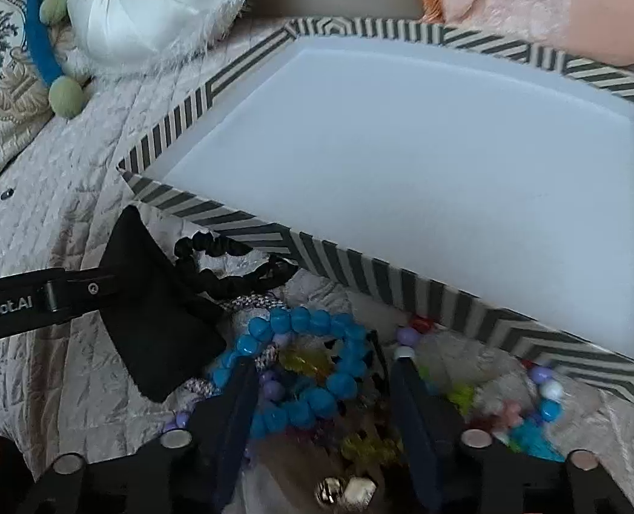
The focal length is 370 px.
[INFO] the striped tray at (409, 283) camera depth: 0.13 metres
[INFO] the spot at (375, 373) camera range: 0.14 metres
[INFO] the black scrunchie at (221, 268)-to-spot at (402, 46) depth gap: 0.07 metres
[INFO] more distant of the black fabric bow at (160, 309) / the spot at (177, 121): the spot at (177, 121)
